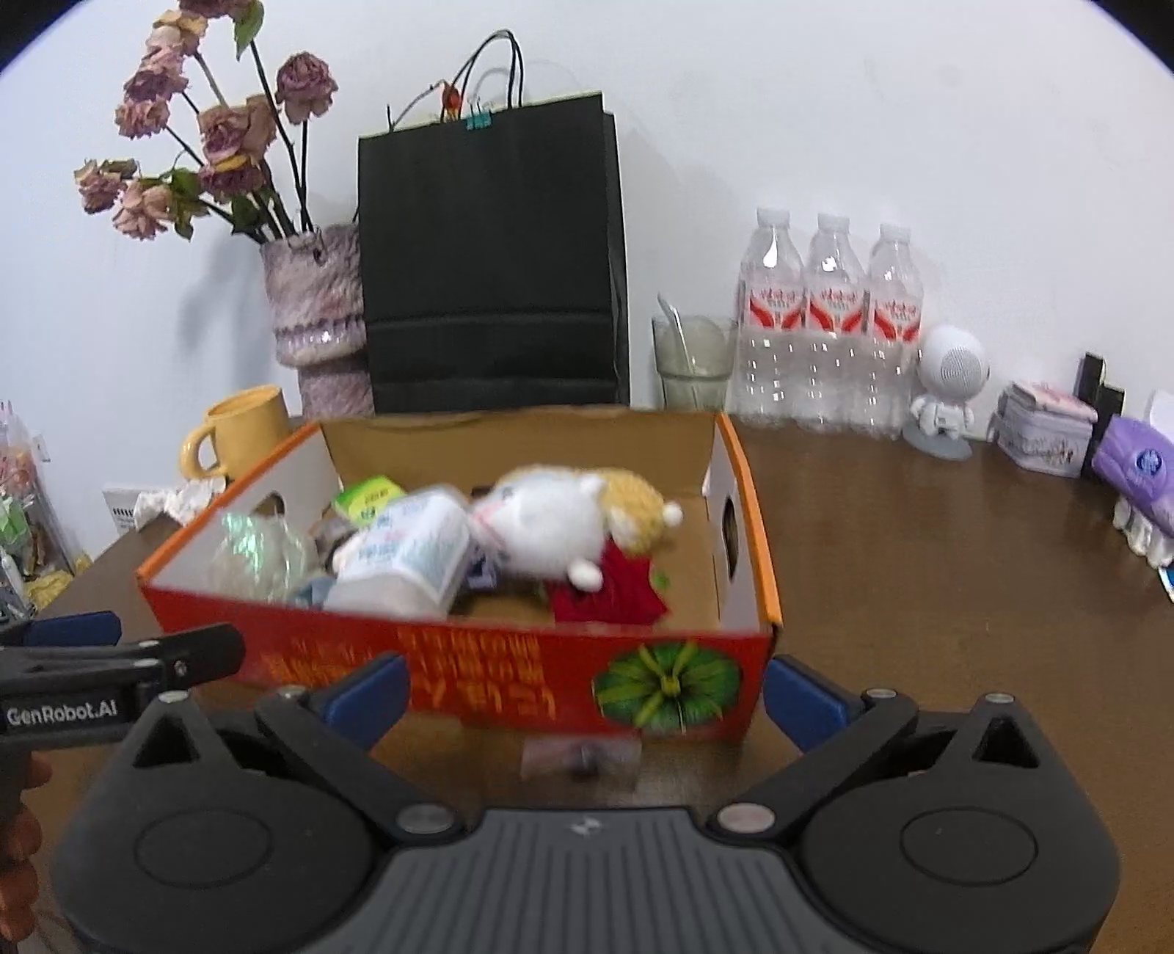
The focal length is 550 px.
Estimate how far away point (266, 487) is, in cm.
35.1
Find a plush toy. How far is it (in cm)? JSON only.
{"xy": [540, 525], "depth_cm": 23.6}
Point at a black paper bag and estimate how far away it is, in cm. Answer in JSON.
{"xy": [491, 230], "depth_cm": 43.2}
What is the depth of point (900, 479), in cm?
44.1
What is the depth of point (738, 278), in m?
0.515
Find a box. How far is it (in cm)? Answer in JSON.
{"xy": [499, 664], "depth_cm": 21.2}
